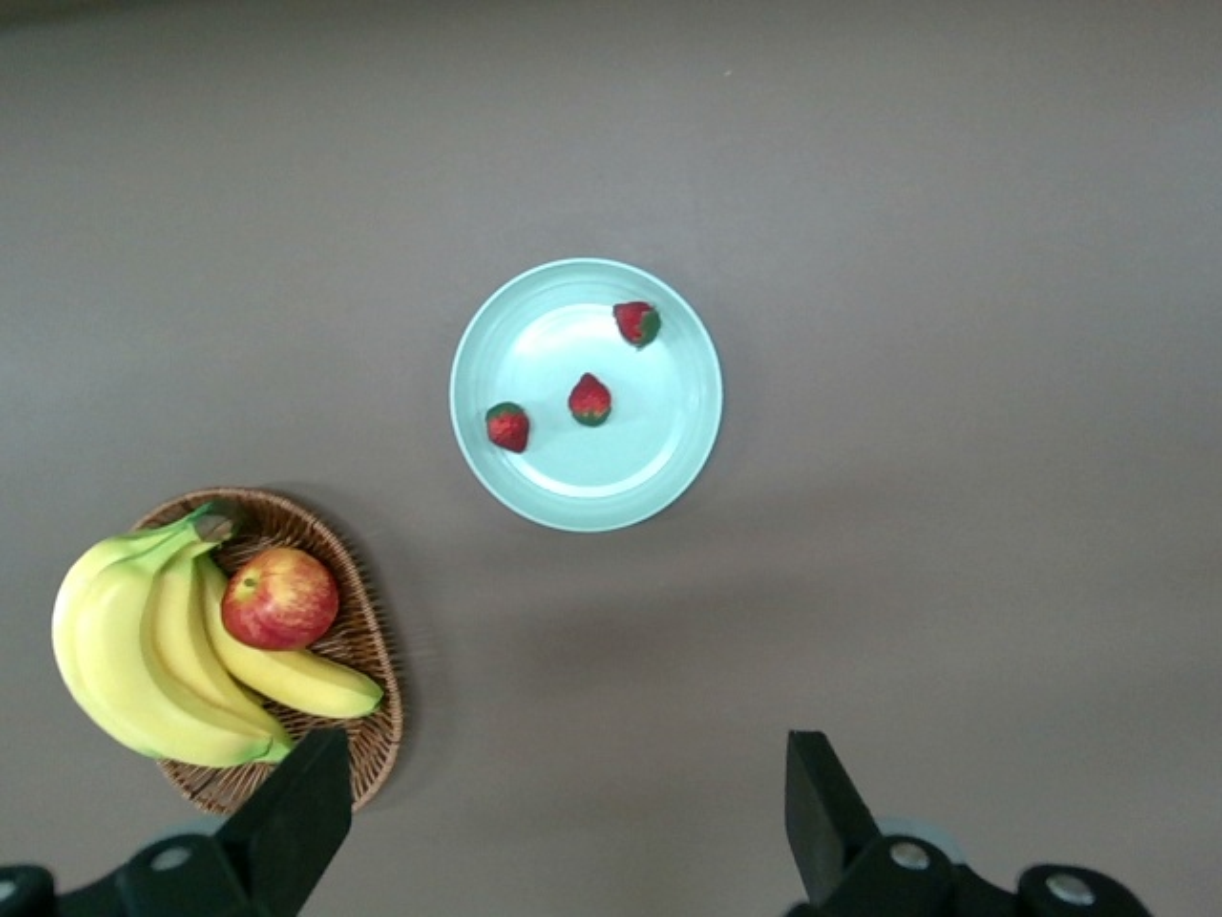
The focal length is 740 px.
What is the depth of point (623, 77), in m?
0.531
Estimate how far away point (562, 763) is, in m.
0.594
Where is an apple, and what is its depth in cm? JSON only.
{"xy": [281, 600], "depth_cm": 50.9}
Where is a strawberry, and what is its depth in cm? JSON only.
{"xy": [587, 400], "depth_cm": 53.0}
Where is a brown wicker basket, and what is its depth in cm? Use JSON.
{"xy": [277, 520], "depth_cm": 55.2}
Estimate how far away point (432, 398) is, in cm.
56.3
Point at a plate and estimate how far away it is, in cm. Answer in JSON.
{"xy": [545, 329], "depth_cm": 55.2}
